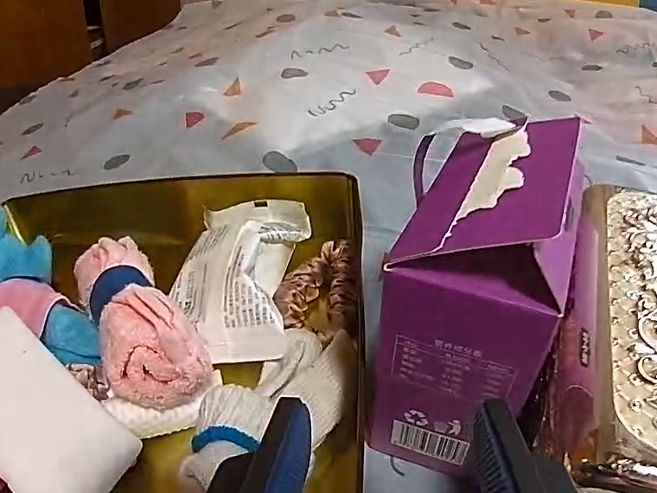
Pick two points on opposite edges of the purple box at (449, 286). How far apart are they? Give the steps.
Real size ~ 5.9 cm
Edge pixels: (382, 277), (564, 302)
Size in pixels = sqrt((564 - 382)**2 + (302 - 277)**2) = 184 px
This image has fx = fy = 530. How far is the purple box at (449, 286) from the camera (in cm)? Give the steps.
Depth = focal length * real size / size in pixels = 530 * 5.9 / 184 = 17.0 cm
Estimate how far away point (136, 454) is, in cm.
19.3
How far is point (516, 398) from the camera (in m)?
0.190
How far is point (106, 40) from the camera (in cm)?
115.7
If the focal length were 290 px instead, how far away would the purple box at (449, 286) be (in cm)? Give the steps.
Depth = focal length * real size / size in pixels = 290 * 5.9 / 184 = 9.3 cm
